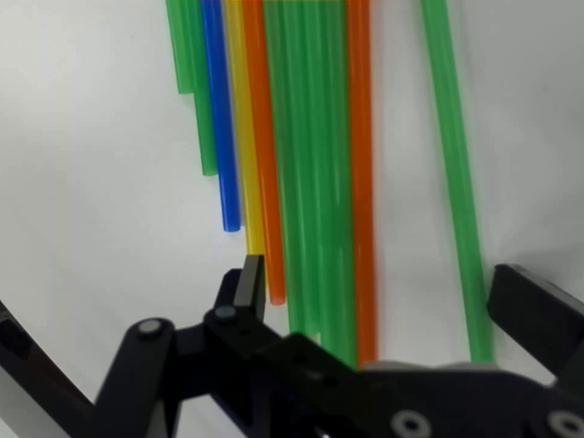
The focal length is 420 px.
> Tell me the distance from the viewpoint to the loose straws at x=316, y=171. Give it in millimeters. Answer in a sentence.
The loose straws at x=316, y=171 lies at roughly 164 mm from the camera.
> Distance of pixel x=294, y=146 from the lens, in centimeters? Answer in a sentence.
From the lens, pixel x=294, y=146 is about 16.4 cm away.
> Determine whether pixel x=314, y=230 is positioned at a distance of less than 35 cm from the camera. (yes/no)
yes
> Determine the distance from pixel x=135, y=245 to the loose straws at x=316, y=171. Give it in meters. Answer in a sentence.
As the crow flies, pixel x=135, y=245 to the loose straws at x=316, y=171 is 0.121 m.
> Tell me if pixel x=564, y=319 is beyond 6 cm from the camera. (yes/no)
yes
